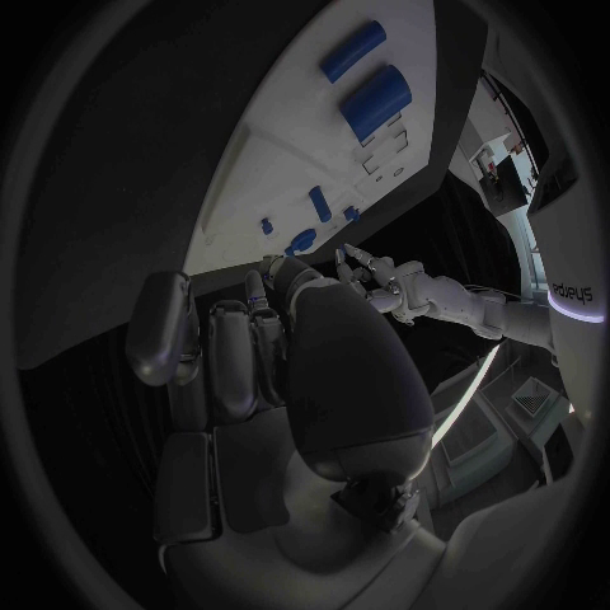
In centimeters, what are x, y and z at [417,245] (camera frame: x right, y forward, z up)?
(89.1, 109.7, 35.6)

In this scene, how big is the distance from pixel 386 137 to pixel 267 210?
16.2 centimetres

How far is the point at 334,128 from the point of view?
0.14 m

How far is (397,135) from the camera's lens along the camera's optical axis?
0.482ft

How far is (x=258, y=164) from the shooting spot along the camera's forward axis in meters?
0.12

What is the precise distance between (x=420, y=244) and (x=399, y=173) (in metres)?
1.10

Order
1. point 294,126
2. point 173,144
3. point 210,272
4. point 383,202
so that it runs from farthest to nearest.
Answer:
point 383,202, point 210,272, point 294,126, point 173,144

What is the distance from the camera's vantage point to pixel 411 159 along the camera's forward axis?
0.782 ft

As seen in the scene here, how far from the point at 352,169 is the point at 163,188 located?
0.782 ft

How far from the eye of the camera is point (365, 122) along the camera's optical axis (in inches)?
4.25

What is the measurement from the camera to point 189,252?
19.6 centimetres

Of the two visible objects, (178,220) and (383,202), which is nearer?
(178,220)

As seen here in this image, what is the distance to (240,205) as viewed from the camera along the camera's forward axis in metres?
0.16

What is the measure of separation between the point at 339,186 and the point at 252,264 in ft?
0.74

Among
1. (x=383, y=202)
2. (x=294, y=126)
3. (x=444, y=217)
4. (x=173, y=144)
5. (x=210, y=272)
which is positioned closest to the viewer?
(x=173, y=144)

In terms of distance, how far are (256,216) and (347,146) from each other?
5.15 inches

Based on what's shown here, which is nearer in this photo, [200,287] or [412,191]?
[200,287]

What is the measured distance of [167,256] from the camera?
0.18 metres

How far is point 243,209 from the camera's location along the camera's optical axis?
16.5cm

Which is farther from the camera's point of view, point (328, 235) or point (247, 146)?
point (328, 235)

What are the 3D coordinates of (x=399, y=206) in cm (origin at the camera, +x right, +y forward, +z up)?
(36.2, 52.5, 28.6)

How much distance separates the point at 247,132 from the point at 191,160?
0.05 metres

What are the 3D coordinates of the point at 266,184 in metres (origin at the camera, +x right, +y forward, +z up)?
(-0.034, 0.153, 0.095)
